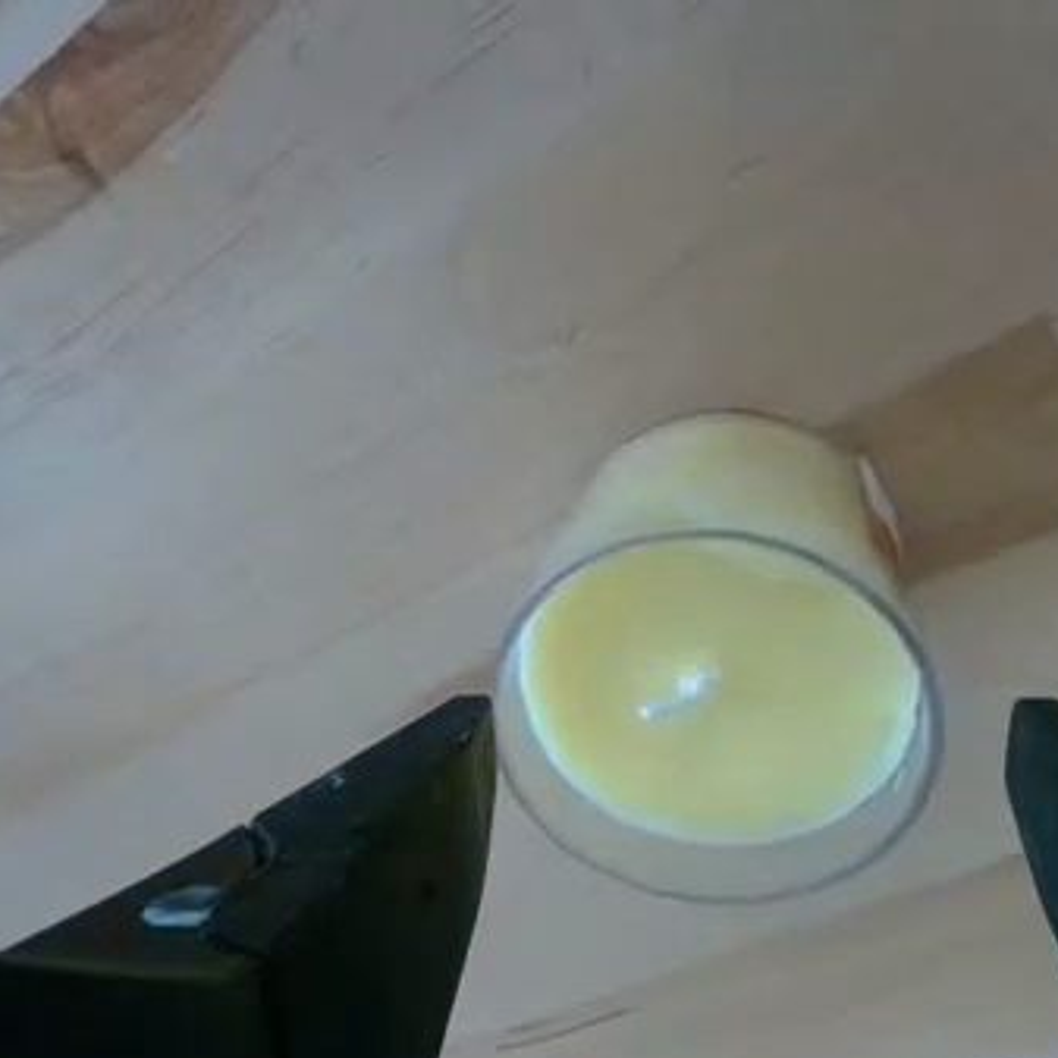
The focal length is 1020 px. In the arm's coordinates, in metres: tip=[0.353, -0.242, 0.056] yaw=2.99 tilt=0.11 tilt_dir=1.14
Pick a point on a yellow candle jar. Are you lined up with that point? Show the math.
Yellow candle jar: pixel (720, 711)
Going straight down, the gripper lands at: (742, 690)
Gap right in the image ≈ -0.002 m
Gap up in the image ≈ -0.002 m
Image right, in the arm's axes = (cos(yaw), sin(yaw)) = (cos(2.99), sin(2.99)) = (-0.989, 0.151)
Image up, in the arm's axes = (-sin(yaw), cos(yaw)) = (-0.151, -0.989)
Move = gap right * image right + gap up * image up = -0.002 * (-0.989, 0.151) + (-0.002) * (-0.151, -0.989) = (0.002, 0.002) m
Goal = tip + move = (0.353, -0.242) + (0.002, 0.002) = (0.355, -0.240) m
Distance to move = sqrt(0.002^2 + 0.002^2) = 0.003 m
Lined up (within 0.02 m)? 0.003 < 0.02, so yes
